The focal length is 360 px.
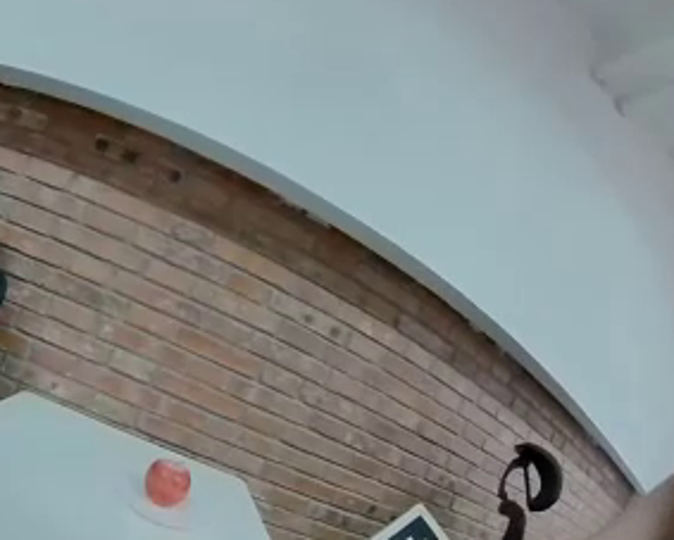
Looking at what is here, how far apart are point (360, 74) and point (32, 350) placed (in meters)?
1.066

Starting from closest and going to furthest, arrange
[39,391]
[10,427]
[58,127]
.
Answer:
1. [10,427]
2. [39,391]
3. [58,127]

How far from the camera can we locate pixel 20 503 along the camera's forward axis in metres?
0.256

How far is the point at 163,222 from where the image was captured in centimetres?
80.9

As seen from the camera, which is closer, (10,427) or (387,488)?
(10,427)

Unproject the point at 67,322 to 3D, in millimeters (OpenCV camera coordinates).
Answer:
(-600, 89, 665)

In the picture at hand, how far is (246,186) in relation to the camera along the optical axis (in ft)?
3.013

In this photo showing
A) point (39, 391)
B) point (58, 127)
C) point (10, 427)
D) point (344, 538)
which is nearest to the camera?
point (10, 427)

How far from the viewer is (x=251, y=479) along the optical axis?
2.721ft

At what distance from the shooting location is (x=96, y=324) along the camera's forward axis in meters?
0.697

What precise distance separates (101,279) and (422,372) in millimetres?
935

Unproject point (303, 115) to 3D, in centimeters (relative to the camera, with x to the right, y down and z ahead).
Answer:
(-5.9, -35.9, 87.5)

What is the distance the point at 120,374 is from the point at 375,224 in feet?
2.303

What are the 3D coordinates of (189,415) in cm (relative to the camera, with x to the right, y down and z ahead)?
(-34.2, 34.6, 77.3)

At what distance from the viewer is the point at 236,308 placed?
0.866m

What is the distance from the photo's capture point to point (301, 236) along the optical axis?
0.970 meters

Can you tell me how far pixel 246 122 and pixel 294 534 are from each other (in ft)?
3.564

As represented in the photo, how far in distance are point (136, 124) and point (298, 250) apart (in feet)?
1.619

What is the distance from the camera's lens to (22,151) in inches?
26.45

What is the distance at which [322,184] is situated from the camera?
86.9 cm

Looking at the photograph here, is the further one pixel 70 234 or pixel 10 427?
pixel 70 234

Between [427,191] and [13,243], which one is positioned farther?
[427,191]

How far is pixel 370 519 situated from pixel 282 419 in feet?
1.563
